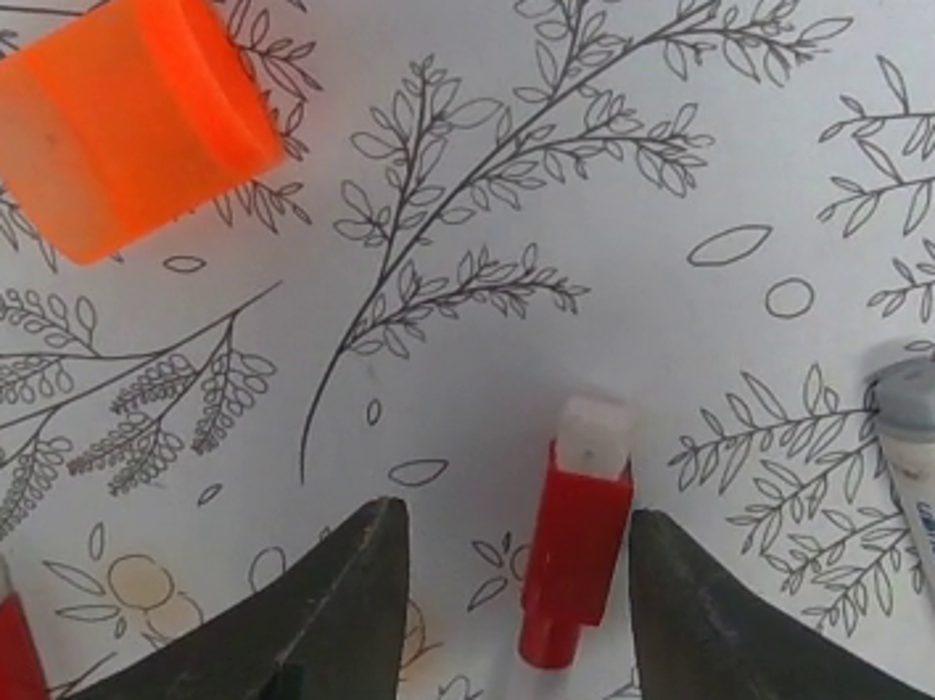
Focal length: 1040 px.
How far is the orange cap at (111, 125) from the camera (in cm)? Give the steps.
True size ≈ 3.2 cm
Edges: (4, 184), (238, 56)
Size in pixels = sqrt((238 - 4)^2 + (184 - 56)^2) = 267 px
Distance from the camera = focal length * true size / size in pixels = 1040 * 3.2 / 267 = 12.5 cm
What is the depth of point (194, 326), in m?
0.15
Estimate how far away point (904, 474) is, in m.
0.14
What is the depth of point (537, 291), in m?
0.14
